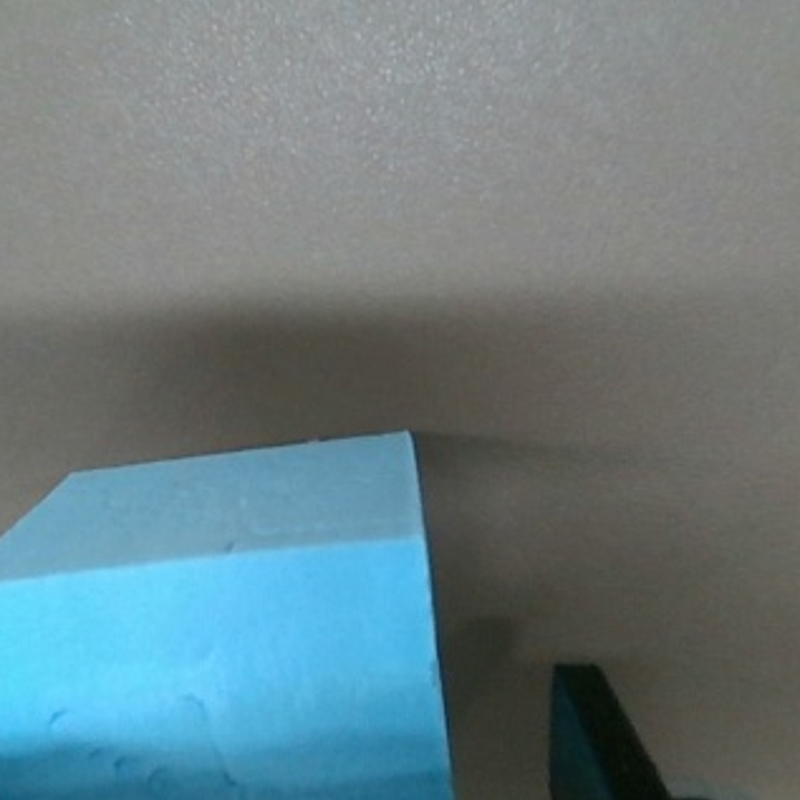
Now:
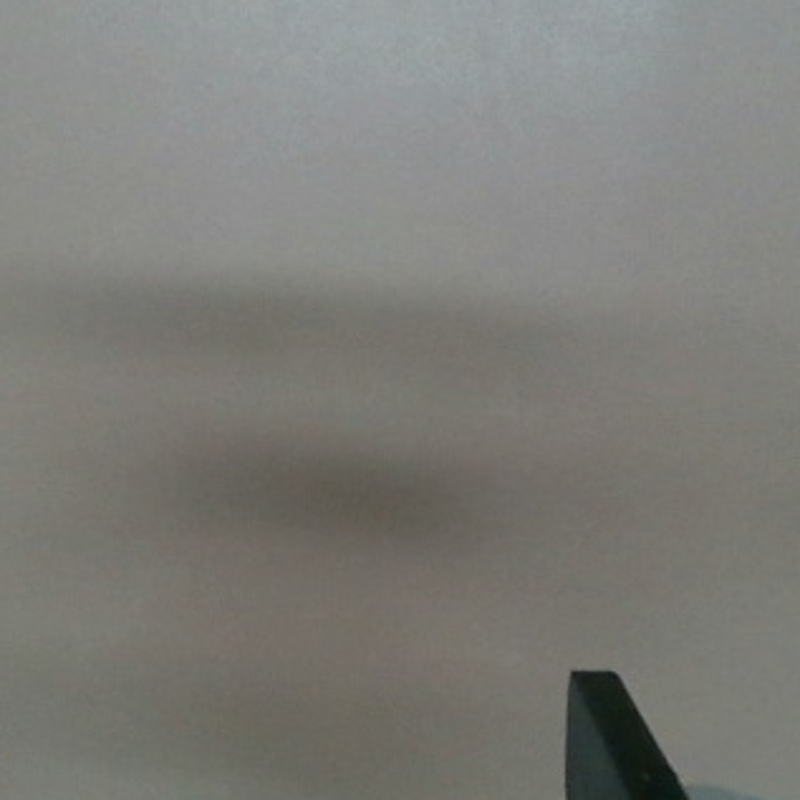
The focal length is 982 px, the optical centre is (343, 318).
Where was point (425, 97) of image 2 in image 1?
[465, 118]
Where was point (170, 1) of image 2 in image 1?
out of view
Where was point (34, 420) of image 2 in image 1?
out of view
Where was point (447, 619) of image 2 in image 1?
out of view
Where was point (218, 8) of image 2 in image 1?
out of view
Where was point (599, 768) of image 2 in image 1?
on the gripper
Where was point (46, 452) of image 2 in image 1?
out of view
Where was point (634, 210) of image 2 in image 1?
out of view
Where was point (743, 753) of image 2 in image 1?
out of view
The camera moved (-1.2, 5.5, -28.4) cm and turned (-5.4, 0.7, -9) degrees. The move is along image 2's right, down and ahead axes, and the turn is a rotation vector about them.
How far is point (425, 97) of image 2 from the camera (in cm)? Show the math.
In image 1: (465, 118)
Lens distortion: small
With the camera's turn undone = (465, 118) rotated by (5.4, -0.7, 9) degrees = (493, 42)
Parallax in x = 493 − 425 = 68 px
Pixels from centre = 493 − 343 = 150 px
Depth = (focal length × move right − pixels from centre × move ahead) / parallax = (982 × (-1.2) − 150 × (-28.4)) / 68 = (-1178.4 − (-4260)) / 68 = 3081.6 / 68 = 45.3 cm
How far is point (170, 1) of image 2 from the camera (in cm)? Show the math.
In image 1: out of view, so can't triangulate
Depth ≈ 44.4 cm
